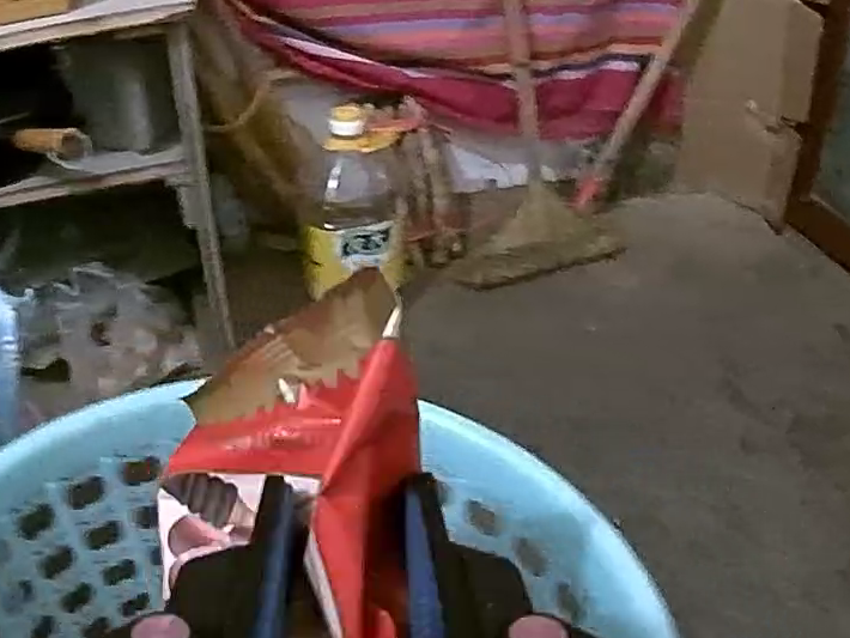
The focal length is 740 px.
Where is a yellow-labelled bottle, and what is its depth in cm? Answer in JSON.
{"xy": [351, 232], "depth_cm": 106.0}
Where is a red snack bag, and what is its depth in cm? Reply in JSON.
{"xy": [317, 405], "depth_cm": 12.4}
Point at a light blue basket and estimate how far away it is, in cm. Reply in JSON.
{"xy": [31, 556], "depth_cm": 24.8}
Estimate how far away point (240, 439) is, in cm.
13.2
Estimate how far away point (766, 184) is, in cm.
137.4
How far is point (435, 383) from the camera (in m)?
1.039
